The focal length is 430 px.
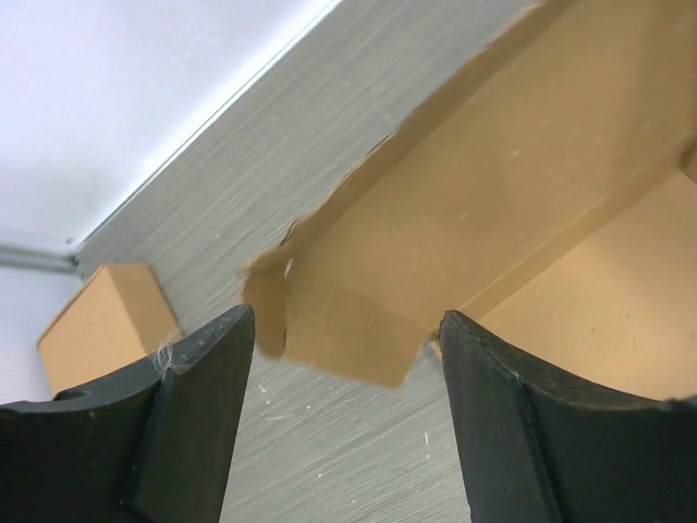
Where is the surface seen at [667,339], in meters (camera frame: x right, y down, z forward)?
(0.262, 0.063, 0.348)

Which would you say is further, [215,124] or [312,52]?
[215,124]

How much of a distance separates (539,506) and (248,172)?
0.548 metres

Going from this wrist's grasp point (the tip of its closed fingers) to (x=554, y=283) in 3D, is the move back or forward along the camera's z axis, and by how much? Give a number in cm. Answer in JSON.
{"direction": "forward", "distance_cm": 24.1}

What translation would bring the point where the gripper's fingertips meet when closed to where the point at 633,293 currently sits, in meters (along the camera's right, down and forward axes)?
(0.246, 0.009, 0.213)

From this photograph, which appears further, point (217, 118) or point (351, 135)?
point (217, 118)

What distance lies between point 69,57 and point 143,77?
0.268 ft

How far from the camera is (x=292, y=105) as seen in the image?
0.554 metres

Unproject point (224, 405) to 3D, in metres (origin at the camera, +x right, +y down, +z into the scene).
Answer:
(-0.034, 0.039, 0.117)

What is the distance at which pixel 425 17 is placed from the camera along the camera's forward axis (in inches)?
19.14

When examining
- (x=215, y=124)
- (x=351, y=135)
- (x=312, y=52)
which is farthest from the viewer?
(x=215, y=124)

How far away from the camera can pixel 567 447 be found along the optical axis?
6.2cm

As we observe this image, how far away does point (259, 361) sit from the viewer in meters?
0.522

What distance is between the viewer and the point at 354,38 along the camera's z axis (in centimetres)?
52.4

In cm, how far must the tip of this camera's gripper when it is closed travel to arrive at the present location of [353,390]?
33.7

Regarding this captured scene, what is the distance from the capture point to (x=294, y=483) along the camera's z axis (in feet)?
1.572

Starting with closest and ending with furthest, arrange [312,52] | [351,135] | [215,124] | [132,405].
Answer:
[132,405], [351,135], [312,52], [215,124]

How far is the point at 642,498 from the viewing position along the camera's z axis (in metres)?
0.052

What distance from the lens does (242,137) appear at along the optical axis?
1.914 feet

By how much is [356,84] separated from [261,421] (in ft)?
1.379

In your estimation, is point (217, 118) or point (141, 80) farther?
point (217, 118)

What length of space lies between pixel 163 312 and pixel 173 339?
46mm

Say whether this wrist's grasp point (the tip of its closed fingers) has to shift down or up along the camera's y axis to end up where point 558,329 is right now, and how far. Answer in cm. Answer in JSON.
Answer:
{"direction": "down", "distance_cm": 4.3}

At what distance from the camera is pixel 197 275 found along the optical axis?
58.6cm

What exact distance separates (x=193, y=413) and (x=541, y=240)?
0.320 meters

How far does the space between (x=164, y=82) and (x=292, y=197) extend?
0.767ft

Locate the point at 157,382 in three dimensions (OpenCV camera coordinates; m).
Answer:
(-0.037, 0.023, 0.082)
